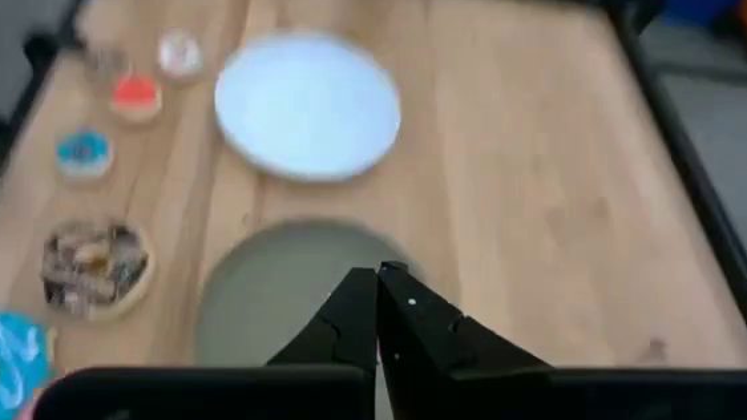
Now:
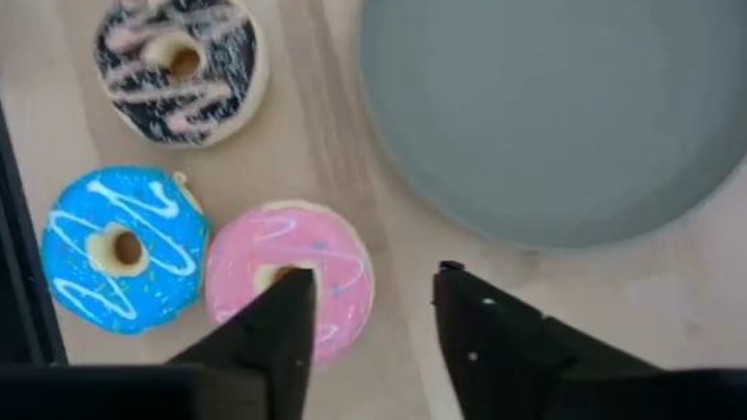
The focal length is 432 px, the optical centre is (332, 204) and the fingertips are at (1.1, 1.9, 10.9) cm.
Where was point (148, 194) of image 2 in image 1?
[23, 336]
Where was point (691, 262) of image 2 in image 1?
out of view
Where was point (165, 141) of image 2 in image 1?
[57, 308]
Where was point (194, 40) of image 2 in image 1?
[109, 257]
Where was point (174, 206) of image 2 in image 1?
[37, 350]
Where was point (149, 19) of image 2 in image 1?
[90, 238]
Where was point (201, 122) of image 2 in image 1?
[86, 303]
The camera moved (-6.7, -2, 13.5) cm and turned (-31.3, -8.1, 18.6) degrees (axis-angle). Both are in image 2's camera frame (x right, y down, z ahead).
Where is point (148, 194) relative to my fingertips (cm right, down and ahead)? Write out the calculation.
In image 1: (23, 336)
Lens distortion: small, but there's too little parallax to triangulate reliably
Depth ~ 19.5 cm
Right of the camera = (x - centre x) * depth / focal length = (148 - 332) * 19.5 / 432 = -8.3 cm
Down from the camera = (y - centre y) * depth / focal length = (194 - 204) * 19.5 / 432 = -0.5 cm
From the fingertips = (right, down, depth) - fingertips = (-8.3, -0.5, 19.5) - (1.1, 1.9, 10.9) = (-9.4, -2.4, 8.6) cm
If I closed now, would that point be between the fingertips? no
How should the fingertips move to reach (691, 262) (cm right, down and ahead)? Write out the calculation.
In image 1: out of view, so can't triangulate
Depth ~ 21.1 cm
Right of the camera ~ 17.8 cm
Down from the camera ~ 2.9 cm
From the fingertips = (right, down, depth) - fingertips = (17.8, 2.9, 21.1) - (1.1, 1.9, 10.9) = (16.7, 1.0, 10.2) cm
If I closed now, would that point be between the fingertips? no
